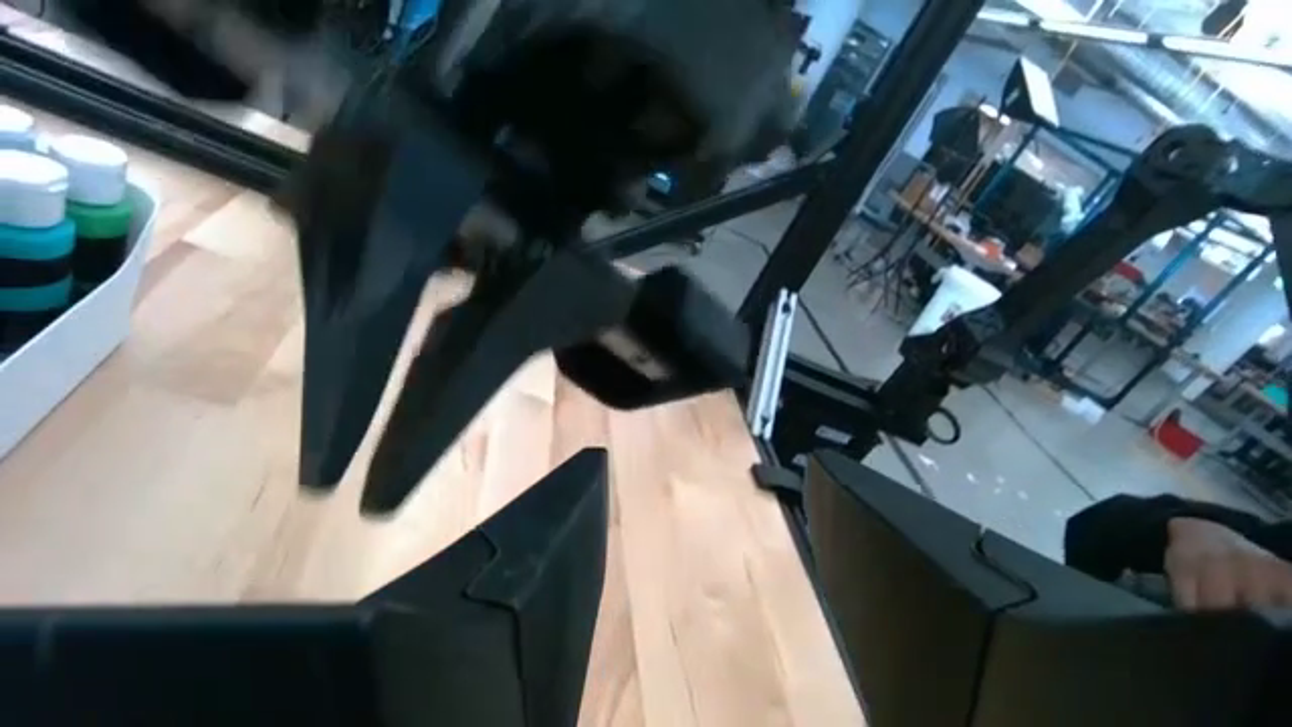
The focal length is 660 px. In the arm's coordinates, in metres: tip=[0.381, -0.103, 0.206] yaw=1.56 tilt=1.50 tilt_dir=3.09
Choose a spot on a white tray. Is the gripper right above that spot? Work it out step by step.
White tray: at (61, 356)
Spot straight below the gripper: below the image
Error right in the image ≈ -0.213 m
Error up in the image ≈ 0.167 m
Image right, in the arm's axes = (cos(yaw), sin(yaw)) = (cos(1.56), sin(1.56)) = (0.011, 1.000)
Image up, in the arm's axes = (-sin(yaw), cos(yaw)) = (-1.000, 0.011)
Move = error right · image right + error up · image up = -0.213 · (0.011, 1.000) + 0.167 · (-1.000, 0.011) = (-0.169, -0.211) m
New position = tip + move = (0.381, -0.103) + (-0.169, -0.211) = (0.212, -0.314) m
Distance to move = √((-0.169)² + (-0.211)²) = 0.270 m
Lined up (within 0.02 m)? 0.270 ≥ 0.02, so no
